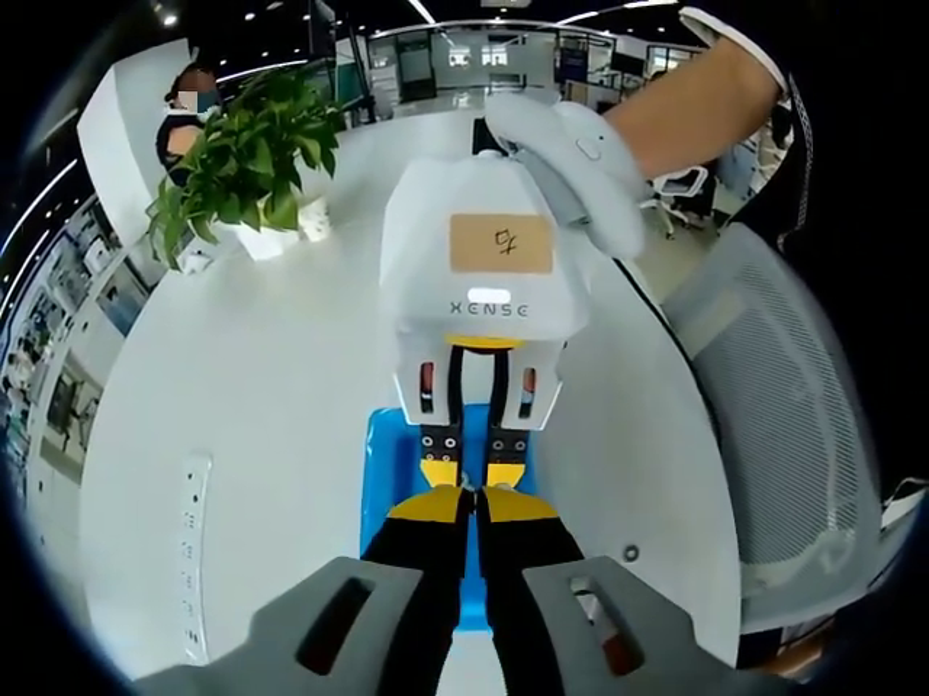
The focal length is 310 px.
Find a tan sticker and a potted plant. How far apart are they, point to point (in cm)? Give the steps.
Tan sticker: pixel (488, 242), depth ~ 7.3 cm
Potted plant: pixel (247, 187), depth ~ 32.9 cm
Offset across the image ~ 41.2 cm
Depth offset = 32.9 - 7.3 = 25.6 cm
Distance = sqrt(offset across the image**2 + depth offset**2) = sqrt(41.2**2 + 25.6**2) = 48.5 cm
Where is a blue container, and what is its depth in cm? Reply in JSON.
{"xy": [395, 477], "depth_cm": 24.1}
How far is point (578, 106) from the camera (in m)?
0.061
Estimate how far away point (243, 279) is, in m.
0.456
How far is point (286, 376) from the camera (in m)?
0.319
